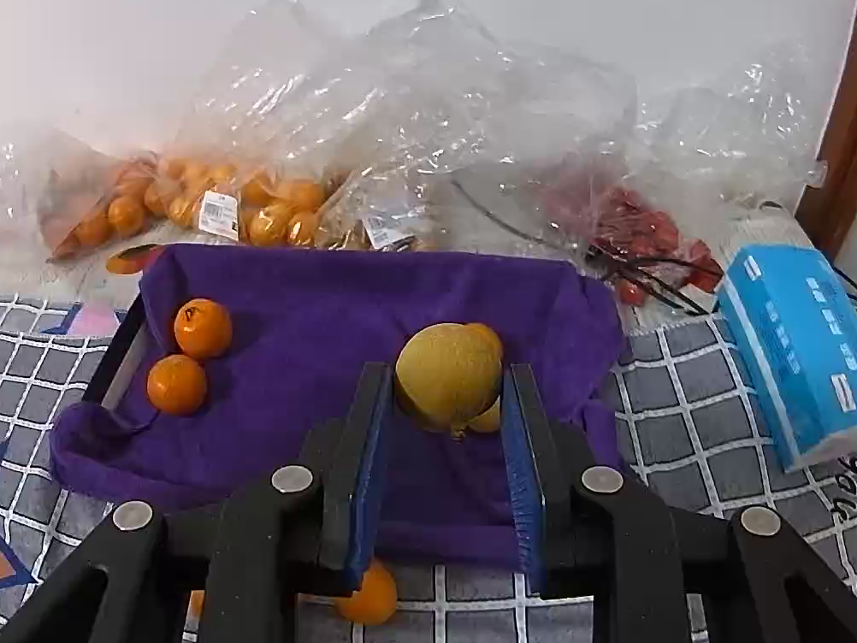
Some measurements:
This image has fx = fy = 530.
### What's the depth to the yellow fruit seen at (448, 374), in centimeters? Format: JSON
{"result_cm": 11.2}

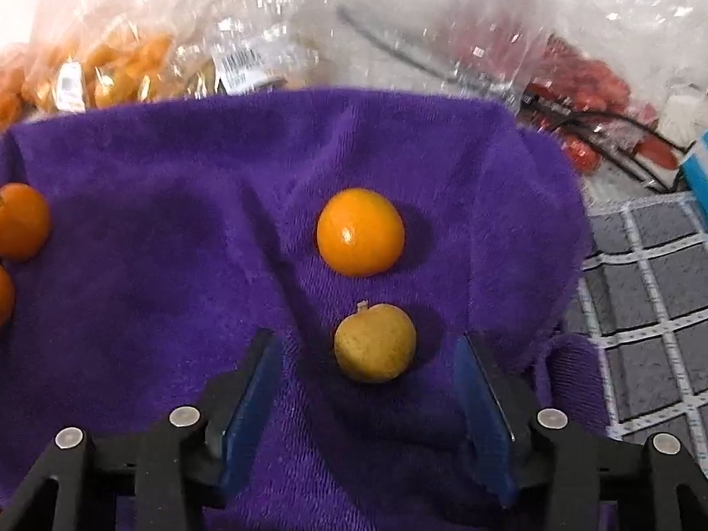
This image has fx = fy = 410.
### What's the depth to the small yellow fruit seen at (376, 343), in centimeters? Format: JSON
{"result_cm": 12.8}

